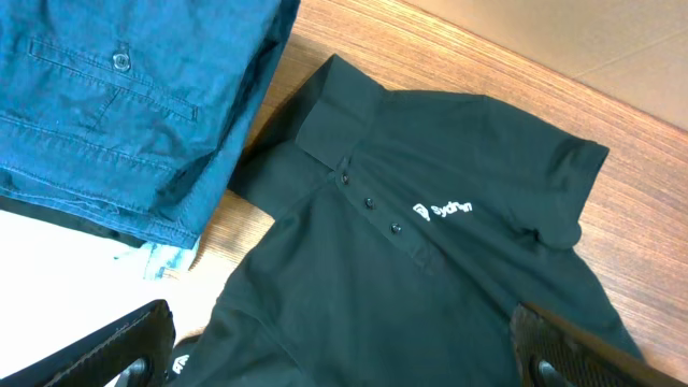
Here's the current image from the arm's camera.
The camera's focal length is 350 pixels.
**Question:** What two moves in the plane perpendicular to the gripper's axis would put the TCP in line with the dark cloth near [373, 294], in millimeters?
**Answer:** right: 31 mm, down: 182 mm

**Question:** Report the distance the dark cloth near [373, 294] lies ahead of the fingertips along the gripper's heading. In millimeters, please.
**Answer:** 210 mm

